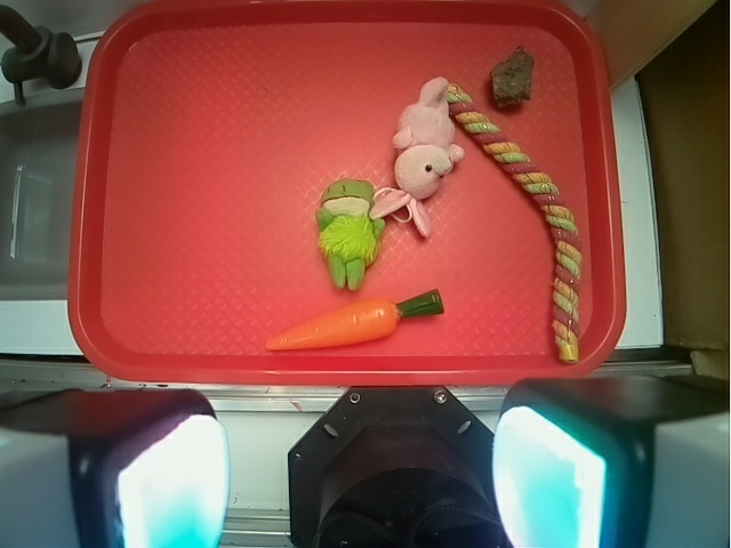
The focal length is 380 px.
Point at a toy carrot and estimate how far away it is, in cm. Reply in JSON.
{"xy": [348, 323], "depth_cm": 25.9}
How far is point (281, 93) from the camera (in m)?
0.292
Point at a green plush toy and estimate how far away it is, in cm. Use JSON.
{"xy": [351, 228], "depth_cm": 25.5}
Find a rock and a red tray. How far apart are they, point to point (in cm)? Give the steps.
Rock: at (513, 78), depth ≈ 27.7 cm
Red tray: at (207, 171), depth ≈ 28.9 cm
Offset in the image plane ≈ 24.5 cm
Depth offset = 28.9 − 27.7 = 1.2 cm
Straight-line distance = √(offset in the image plane² + depth offset²) = √(24.5² + 1.2²) = 24.5 cm
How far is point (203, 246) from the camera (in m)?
0.284
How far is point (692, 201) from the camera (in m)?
0.252
